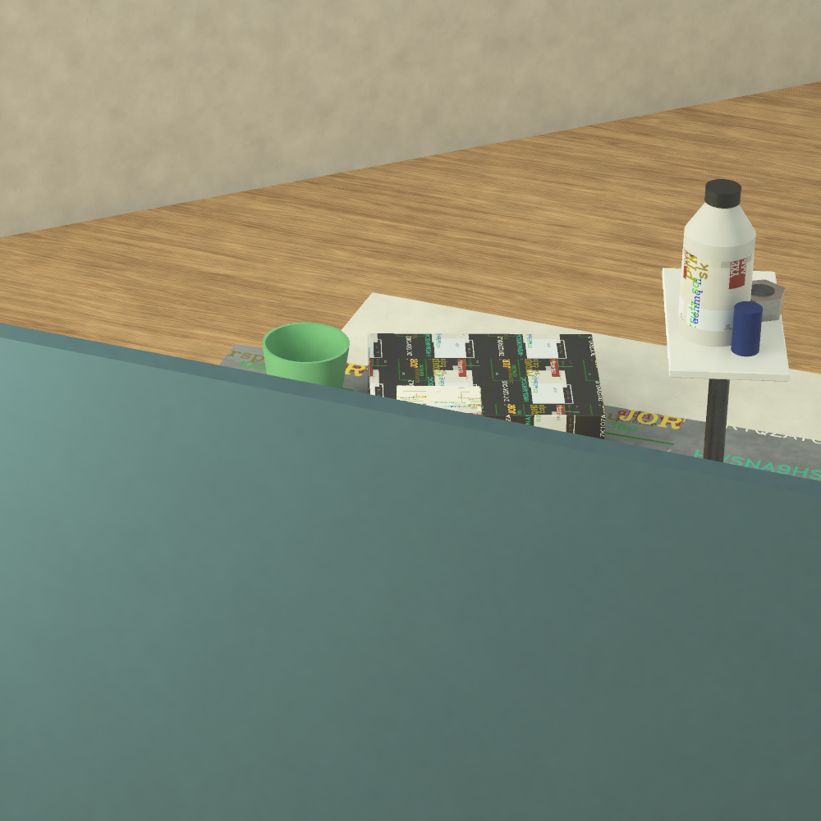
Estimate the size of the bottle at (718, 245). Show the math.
True span ≈ 14.3 cm
Opposite edges: (711, 345), (724, 179)
Span in pixels = √((724 - 711)² + (345 - 179)²) = 167 px
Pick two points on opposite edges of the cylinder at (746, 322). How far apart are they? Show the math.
True span ≈ 4.6 cm
Opposite edges: (744, 356), (748, 301)
Span in pixels = √((748 - 744)² + (356 - 301)²) = 55 px
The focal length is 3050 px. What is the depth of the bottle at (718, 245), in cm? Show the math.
Depth = focal length × true span / span in pixels = 3050 × 14.3 / 167 = 261.2 cm
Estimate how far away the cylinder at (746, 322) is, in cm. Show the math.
Depth = focal length × true span / span in pixels = 3050 × 4.6 / 55 = 255.1 cm
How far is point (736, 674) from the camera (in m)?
2.10
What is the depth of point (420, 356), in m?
2.92
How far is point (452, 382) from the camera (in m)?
2.88
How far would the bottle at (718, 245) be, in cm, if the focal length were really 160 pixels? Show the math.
Depth = focal length × true span / span in pixels = 160 × 14.3 / 167 = 13.7 cm
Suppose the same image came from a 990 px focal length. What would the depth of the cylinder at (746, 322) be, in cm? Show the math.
Depth = focal length × true span / span in pixels = 990 × 4.6 / 55 = 82.8 cm
